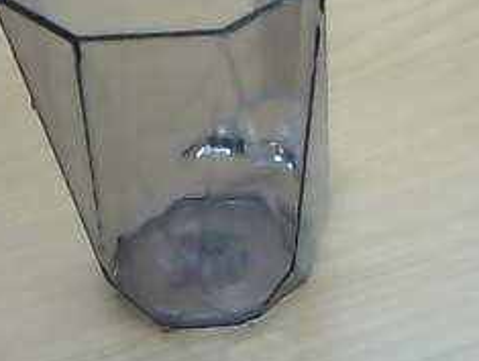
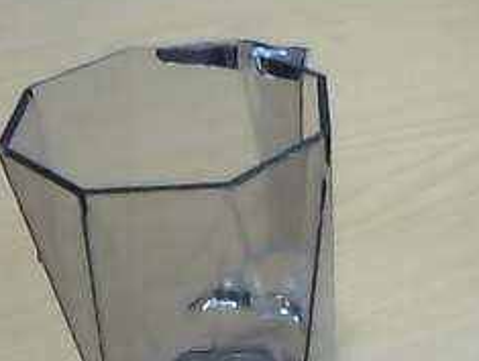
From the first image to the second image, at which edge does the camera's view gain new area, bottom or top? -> top
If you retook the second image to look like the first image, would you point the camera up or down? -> down
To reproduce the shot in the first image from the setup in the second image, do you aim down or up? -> down
